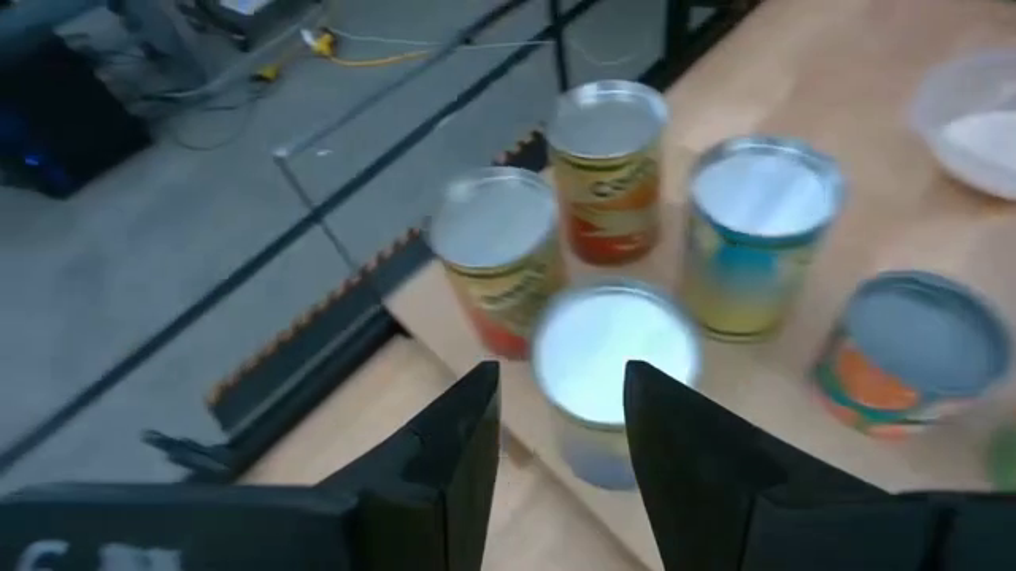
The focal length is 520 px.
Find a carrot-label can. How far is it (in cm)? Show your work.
Location: (492, 229)
Endpoints: (454, 286), (555, 234)
Size in pixels = sqrt((555 - 454)^2 + (286 - 234)^2) = 114 px
Actual size ≈ 6.0 cm
Depth = focal length * actual size / size in pixels = 520 * 6.0 / 114 = 27.4 cm
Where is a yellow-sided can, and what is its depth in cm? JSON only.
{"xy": [767, 183], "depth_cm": 25.0}
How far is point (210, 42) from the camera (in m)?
2.540
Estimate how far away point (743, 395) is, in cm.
29.6
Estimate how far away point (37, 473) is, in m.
1.470
